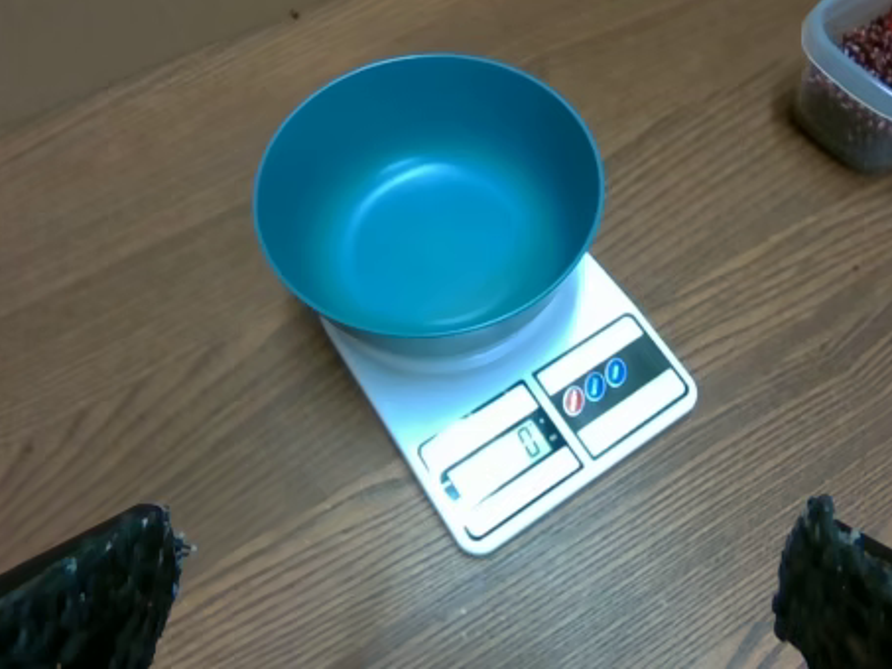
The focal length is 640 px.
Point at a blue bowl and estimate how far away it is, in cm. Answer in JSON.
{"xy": [432, 178], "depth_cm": 37.9}
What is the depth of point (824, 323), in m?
0.382
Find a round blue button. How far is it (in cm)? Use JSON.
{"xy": [615, 370], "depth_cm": 35.0}
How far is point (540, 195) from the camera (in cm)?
36.3
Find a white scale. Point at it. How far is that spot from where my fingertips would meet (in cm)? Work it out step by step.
Where the fingertips would meet: at (482, 542), depth ≈ 9.5 cm
White scale: at (514, 416), depth ≈ 33.7 cm
Ahead = object depth - fingertip depth = 33.7 - 9.5 = 24.2 cm
Right of the fingertips ≈ 1.5 cm
Down from the fingertips ≈ 1.9 cm
Straight-line distance = √(ahead² + right² + down²) = √(24.2² + 1.5² + 1.9²) = 24.3 cm
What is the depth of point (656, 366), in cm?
35.1
